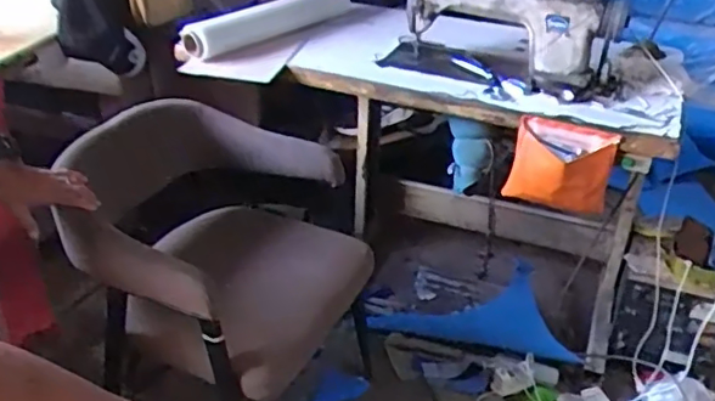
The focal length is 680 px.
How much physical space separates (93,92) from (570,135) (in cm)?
146.1

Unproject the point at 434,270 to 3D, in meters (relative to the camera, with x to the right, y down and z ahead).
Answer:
(0.248, 0.225, 2.186)

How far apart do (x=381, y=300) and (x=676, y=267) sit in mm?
816

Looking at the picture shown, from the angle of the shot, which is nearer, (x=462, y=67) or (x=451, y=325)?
(x=462, y=67)

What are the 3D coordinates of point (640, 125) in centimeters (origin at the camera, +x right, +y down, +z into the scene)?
(58.7, -15.5, 141.1)

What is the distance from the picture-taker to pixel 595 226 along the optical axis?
193.3 centimetres

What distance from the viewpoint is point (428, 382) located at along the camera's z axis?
1.84 meters

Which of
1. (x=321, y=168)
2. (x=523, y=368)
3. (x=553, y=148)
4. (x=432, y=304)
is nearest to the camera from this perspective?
(x=553, y=148)

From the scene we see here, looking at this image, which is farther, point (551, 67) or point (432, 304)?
point (432, 304)

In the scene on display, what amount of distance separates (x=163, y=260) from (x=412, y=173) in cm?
153.0

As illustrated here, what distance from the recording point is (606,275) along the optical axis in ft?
6.54

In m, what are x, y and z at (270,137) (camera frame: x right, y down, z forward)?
(-0.202, -0.145, 1.578)

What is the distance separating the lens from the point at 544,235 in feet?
6.67

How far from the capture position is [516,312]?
189.0cm

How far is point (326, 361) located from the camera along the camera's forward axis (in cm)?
198.1

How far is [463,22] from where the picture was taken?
169.2 centimetres

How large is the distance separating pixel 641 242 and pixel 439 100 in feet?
2.47

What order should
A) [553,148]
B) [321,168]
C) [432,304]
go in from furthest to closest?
1. [432,304]
2. [321,168]
3. [553,148]

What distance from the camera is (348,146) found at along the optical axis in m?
2.26

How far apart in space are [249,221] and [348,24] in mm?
635

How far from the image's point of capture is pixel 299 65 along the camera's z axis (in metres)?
1.67

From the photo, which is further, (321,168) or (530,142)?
(321,168)

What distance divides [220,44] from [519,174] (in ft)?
2.61
